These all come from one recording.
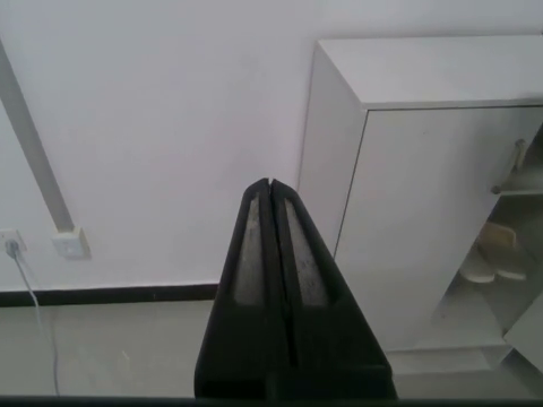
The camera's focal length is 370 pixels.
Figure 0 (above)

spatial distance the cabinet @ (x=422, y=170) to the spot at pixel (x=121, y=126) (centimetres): 62.6
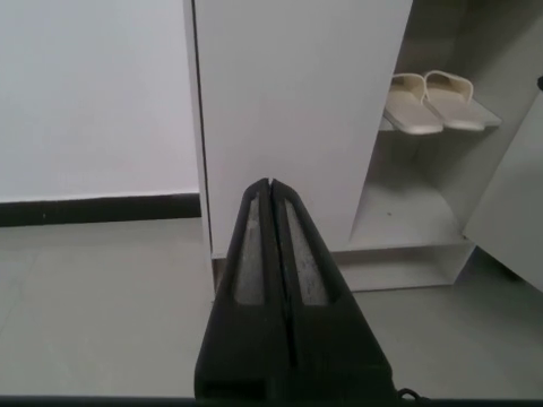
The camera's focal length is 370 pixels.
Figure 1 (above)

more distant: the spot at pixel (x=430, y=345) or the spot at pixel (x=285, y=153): spot at pixel (x=430, y=345)
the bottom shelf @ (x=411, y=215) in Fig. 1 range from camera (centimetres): 86.5
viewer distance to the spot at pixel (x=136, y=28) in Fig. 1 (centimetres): 71.9
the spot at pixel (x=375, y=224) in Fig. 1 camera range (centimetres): 83.5
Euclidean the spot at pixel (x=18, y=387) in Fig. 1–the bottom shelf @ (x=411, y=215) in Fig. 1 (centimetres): 87.8
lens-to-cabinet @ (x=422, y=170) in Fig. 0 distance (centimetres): 59.9
